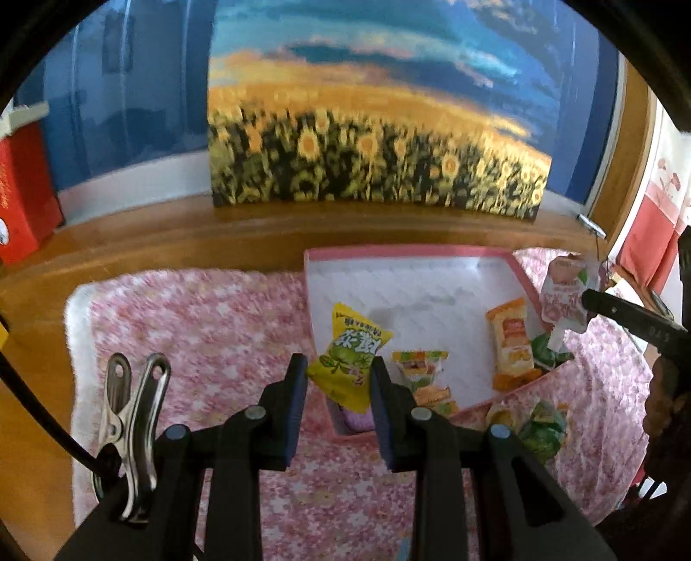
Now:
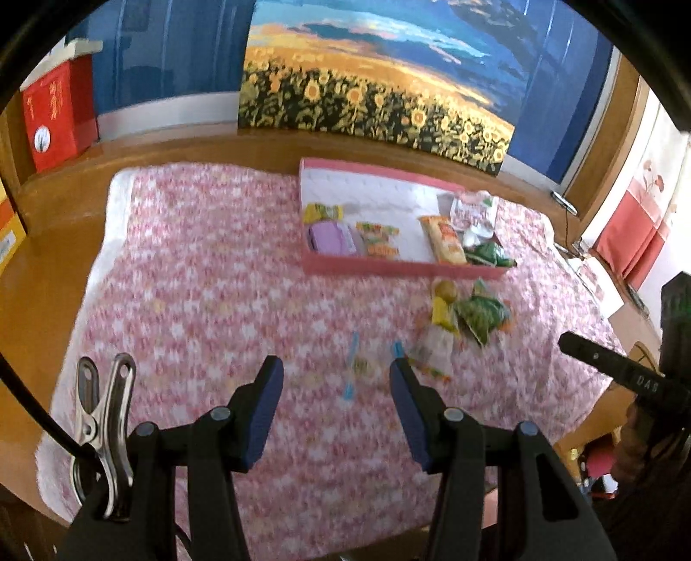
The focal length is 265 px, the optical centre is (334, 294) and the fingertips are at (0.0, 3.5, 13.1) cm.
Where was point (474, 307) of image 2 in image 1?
[535, 445]
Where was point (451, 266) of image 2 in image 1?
[511, 387]
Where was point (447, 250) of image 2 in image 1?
[506, 361]
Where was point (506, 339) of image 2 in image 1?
[561, 453]
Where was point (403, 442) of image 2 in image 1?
out of view
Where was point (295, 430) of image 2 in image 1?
out of view
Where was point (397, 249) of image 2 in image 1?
[447, 389]
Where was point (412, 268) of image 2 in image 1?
[468, 411]
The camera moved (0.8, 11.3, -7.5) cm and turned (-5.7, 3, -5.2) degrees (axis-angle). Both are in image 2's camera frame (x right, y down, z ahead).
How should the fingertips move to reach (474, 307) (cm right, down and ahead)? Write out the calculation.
In image 1: (535, 445)
Lens distortion: too large to triangulate
Depth by eye ≈ 24.3 cm
Right of the camera ≈ 14.3 cm
Down from the camera ≈ 1.4 cm
Offset = (right, down, depth) - fingertips = (14.3, 1.4, 24.3) - (0.0, 3.5, 13.1) = (14.3, -2.1, 11.2) cm
Would the fingertips close on that exact spot? no
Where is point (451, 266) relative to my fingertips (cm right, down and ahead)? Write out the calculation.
In image 1: (511, 387)
Lens distortion: too large to triangulate
Depth by eye ≈ 27.9 cm
Right of the camera ≈ 13.4 cm
Down from the camera ≈ -3.2 cm
Offset = (right, down, depth) - fingertips = (13.4, -3.2, 27.9) - (0.0, 3.5, 13.1) = (13.4, -6.7, 14.8) cm
Would the fingertips close on that exact spot? no
